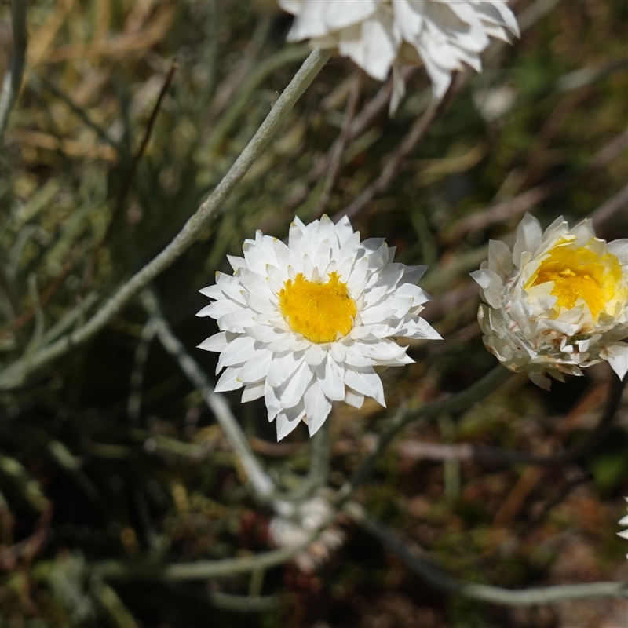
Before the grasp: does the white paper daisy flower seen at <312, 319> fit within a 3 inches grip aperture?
Yes.
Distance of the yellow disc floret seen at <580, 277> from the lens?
12 centimetres.
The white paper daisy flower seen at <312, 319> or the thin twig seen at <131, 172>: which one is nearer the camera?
The white paper daisy flower.
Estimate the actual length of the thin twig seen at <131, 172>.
4 centimetres.
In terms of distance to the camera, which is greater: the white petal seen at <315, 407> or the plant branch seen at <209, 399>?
The plant branch.
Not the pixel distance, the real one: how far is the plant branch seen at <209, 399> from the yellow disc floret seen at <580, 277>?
6 centimetres.
